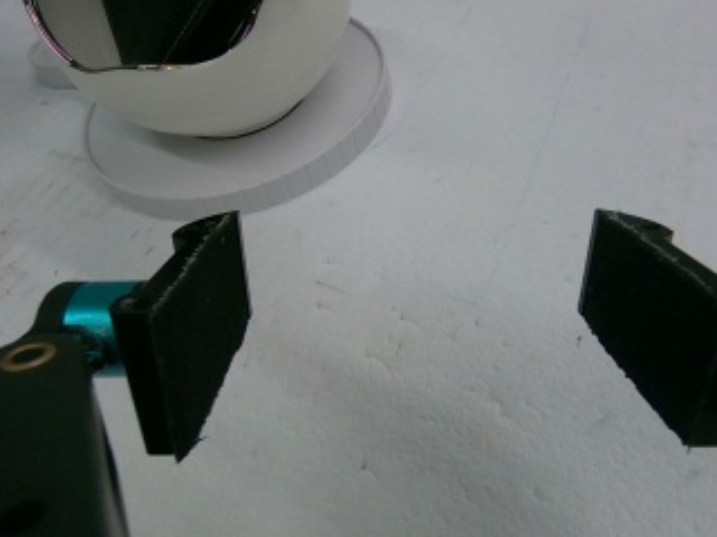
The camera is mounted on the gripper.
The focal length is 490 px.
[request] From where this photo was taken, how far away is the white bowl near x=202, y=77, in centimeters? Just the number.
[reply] 18.4
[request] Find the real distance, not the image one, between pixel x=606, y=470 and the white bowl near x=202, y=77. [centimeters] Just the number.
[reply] 19.3
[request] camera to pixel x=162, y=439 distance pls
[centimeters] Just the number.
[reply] 8.0
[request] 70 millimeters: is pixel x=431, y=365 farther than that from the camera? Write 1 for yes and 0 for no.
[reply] 1
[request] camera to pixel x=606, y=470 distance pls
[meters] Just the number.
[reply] 0.145
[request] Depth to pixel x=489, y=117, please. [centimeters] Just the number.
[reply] 24.3
